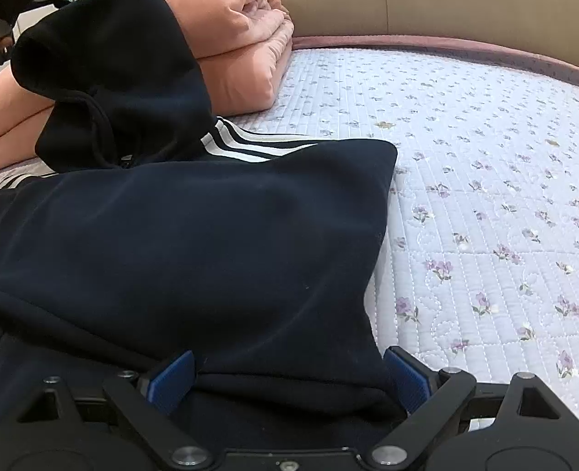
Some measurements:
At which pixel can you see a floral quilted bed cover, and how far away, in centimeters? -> column 516, row 210, 24.9 cm
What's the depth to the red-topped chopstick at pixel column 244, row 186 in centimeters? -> No red-topped chopstick in view.
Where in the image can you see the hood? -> column 113, row 73
